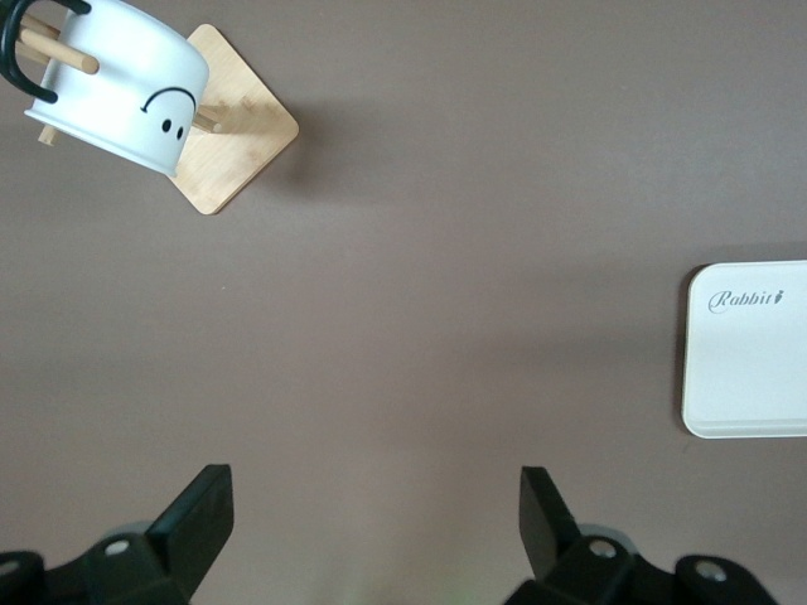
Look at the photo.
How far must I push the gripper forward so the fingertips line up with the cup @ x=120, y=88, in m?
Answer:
0.156m in the pointing direction.
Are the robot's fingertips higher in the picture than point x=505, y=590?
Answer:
Yes.
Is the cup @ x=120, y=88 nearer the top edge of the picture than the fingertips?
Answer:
Yes.
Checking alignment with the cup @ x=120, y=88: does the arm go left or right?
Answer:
Left!
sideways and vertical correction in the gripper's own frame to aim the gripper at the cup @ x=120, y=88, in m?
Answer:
It's 0.170m left and 0.187m up in the gripper's frame.
